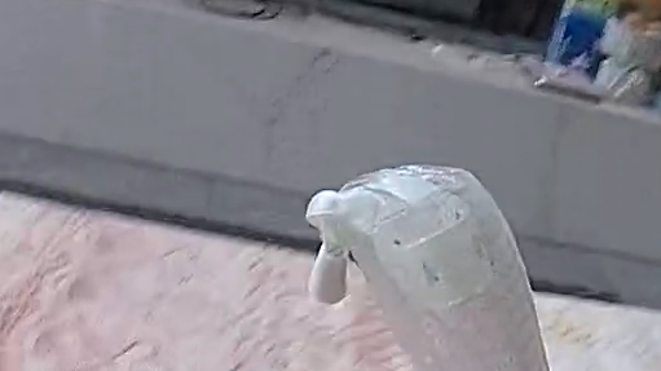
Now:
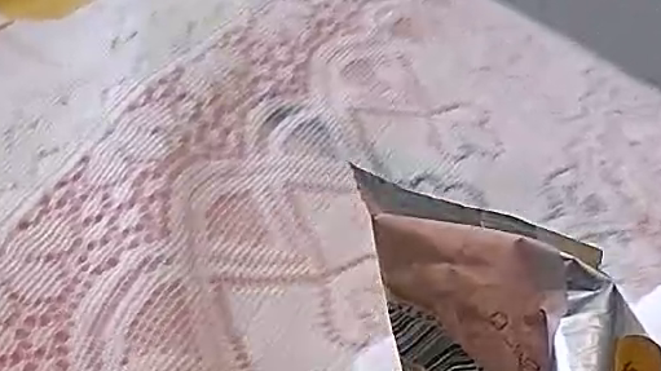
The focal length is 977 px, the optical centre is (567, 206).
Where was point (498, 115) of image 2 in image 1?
[170, 340]
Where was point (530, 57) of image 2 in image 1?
[198, 271]
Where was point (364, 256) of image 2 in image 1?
out of view
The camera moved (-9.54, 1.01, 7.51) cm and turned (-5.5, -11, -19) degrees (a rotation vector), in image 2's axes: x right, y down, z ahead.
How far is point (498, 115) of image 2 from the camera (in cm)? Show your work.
Same point in image 1: (170, 340)
Lens distortion: too large to triangulate
Estimated depth ≈ 48.7 cm
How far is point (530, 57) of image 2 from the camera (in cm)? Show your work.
Same point in image 1: (198, 271)
Lens distortion: too large to triangulate
Estimated depth ≈ 58.1 cm
